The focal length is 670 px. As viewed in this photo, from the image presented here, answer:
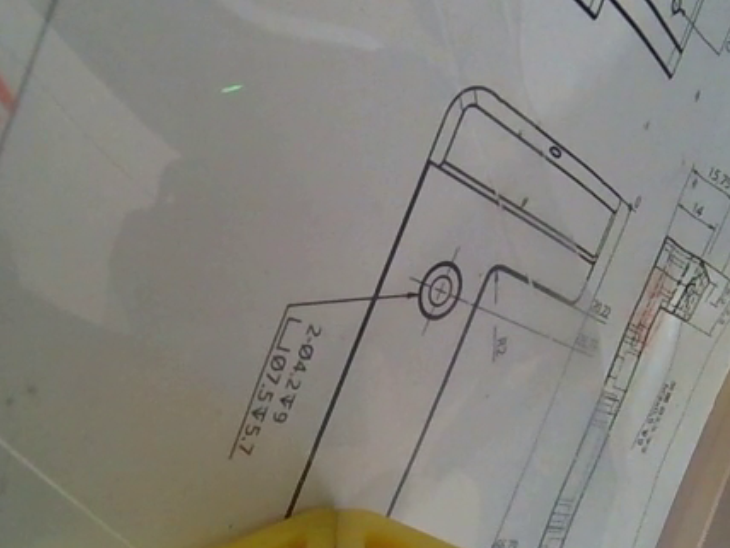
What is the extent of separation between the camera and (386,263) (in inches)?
3.45

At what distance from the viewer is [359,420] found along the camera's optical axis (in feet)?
0.300

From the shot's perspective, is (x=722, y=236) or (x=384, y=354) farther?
(x=722, y=236)

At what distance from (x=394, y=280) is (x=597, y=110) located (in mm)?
47

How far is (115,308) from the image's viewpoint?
6.5 centimetres

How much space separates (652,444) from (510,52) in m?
0.103

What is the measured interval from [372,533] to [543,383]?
4.9 cm

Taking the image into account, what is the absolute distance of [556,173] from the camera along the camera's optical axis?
107 millimetres

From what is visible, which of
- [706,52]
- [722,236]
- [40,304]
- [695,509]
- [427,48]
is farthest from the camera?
[695,509]

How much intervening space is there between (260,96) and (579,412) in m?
0.091

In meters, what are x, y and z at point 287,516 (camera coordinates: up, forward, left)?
(-0.032, 0.087, 0.010)

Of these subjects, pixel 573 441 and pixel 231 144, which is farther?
pixel 573 441

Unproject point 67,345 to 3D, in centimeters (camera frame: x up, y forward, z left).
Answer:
(-0.7, 6.3, 2.9)

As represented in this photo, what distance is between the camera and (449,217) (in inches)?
3.67

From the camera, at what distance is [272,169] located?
0.240 feet

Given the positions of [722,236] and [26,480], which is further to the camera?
[722,236]

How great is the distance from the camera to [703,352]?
0.159 meters

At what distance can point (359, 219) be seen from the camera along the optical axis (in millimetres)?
83

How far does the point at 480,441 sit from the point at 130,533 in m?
0.060

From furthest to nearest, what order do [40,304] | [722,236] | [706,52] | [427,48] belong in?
[722,236]
[706,52]
[427,48]
[40,304]

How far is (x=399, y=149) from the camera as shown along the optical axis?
8.4cm

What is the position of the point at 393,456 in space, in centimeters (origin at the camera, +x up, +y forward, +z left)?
(-2.7, 9.8, -0.4)
